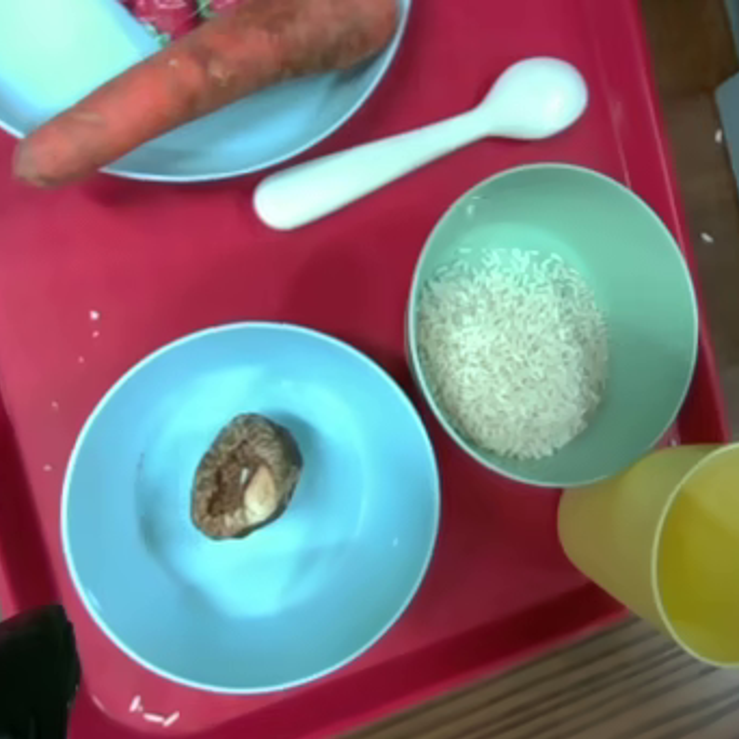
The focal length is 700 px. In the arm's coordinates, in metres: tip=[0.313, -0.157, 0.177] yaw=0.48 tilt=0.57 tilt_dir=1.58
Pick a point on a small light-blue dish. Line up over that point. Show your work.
Small light-blue dish: pixel (346, 530)
Where the gripper would land: (293, 503)
Gap right in the image ≈ 0.022 m
Gap up in the image ≈ -0.014 m
Image right, in the arm's axes = (cos(yaw), sin(yaw)) = (cos(0.48), sin(0.48)) = (0.887, 0.462)
Image up, in the arm's axes = (-sin(yaw), cos(yaw)) = (-0.462, 0.887)
Move = gap right × image right + gap up × image up = 0.022 × (0.887, 0.462) + (-0.014) × (-0.462, 0.887) = (0.026, -0.002) m
Target = tip + move = (0.313, -0.157) + (0.026, -0.002) = (0.339, -0.159) m
Length of the move = √(0.026² + (-0.002)²) = 0.026 m
Lined up before the move (within 0.02 m)? 0.026 ≥ 0.02, so no
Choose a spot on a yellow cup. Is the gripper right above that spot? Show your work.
Yellow cup: pixel (696, 549)
Where the gripper would land: (293, 503)
Gap right in the image ≈ 0.165 m
Gap up in the image ≈ -0.023 m
Image right, in the arm's axes = (cos(yaw), sin(yaw)) = (cos(0.48), sin(0.48)) = (0.887, 0.462)
Image up, in the arm's axes = (-sin(yaw), cos(yaw)) = (-0.462, 0.887)
Move = gap right × image right + gap up × image up = 0.165 × (0.887, 0.462) + (-0.023) × (-0.462, 0.887) = (0.157, 0.056) m
Target = tip + move = (0.313, -0.157) + (0.157, 0.056) = (0.470, -0.101) m
Length of the move = √(0.157² + 0.056²) = 0.167 m
Lined up (within 0.02 m)? 0.167 ≥ 0.02, so no
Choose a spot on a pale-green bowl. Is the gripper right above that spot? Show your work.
Pale-green bowl: pixel (552, 325)
Where the gripper would land: (293, 503)
Gap right in the image ≈ 0.108 m
Gap up in the image ≈ 0.071 m
Image right, in the arm's axes = (cos(yaw), sin(yaw)) = (cos(0.48), sin(0.48)) = (0.887, 0.462)
Image up, in the arm's axes = (-sin(yaw), cos(yaw)) = (-0.462, 0.887)
Move = gap right × image right + gap up × image up = 0.108 × (0.887, 0.462) + 0.071 × (-0.462, 0.887) = (0.063, 0.113) m
Target = tip + move = (0.313, -0.157) + (0.063, 0.113) = (0.376, -0.044) m
Length of the move = √(0.063² + 0.113²) = 0.129 m
Lined up (within 0.02 m)? 0.129 ≥ 0.02, so no
